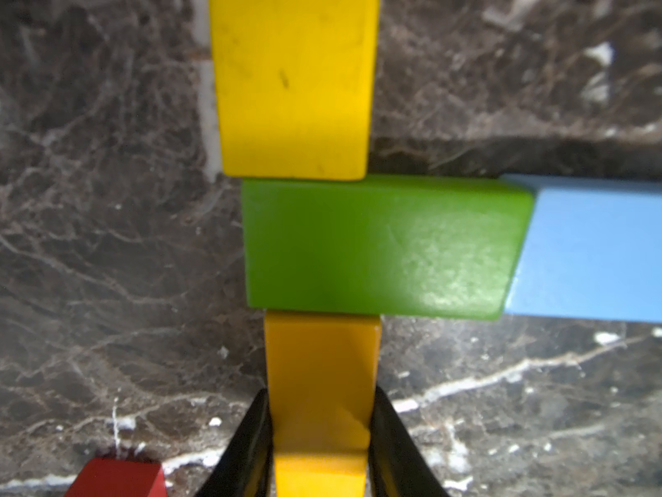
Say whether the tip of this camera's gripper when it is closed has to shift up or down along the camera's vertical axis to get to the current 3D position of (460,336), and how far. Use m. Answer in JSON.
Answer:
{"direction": "up", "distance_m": 0.023}

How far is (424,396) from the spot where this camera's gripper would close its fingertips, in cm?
3.7

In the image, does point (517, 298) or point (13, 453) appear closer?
point (517, 298)

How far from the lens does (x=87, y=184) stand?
7.0cm

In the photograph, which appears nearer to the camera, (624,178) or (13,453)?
(624,178)

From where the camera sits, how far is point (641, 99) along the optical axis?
0.07 metres

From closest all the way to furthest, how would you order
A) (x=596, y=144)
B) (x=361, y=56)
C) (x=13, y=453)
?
(x=361, y=56) < (x=596, y=144) < (x=13, y=453)

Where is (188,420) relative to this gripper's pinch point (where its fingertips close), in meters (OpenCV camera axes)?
(-0.048, 0.011, 0.005)

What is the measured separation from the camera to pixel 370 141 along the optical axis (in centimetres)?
6.8

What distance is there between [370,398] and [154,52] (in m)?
0.10

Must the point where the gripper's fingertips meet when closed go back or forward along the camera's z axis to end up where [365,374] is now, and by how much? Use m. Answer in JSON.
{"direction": "back", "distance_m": 0.022}

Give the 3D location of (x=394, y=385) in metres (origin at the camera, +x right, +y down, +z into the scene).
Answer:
(0.021, 0.043, 0.096)

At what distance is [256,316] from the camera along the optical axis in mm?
86

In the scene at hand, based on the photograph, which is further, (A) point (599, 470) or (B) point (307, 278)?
(A) point (599, 470)

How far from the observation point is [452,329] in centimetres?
8.8

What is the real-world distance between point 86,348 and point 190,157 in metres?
0.07

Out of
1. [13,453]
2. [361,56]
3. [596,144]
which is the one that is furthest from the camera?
[13,453]

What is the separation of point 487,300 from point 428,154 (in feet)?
0.12

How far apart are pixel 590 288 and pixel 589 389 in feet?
0.17

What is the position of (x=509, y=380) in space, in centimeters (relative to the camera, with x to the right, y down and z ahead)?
(5.8, 4.0, 9.5)

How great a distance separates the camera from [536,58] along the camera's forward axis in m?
0.06

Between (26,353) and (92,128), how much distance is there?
0.08 m

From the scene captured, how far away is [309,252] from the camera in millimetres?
61

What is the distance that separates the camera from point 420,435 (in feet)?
0.34

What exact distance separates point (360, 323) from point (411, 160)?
0.129ft

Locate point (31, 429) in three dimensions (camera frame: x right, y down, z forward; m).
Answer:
(-0.117, 0.066, 0.103)

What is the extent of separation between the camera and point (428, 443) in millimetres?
106
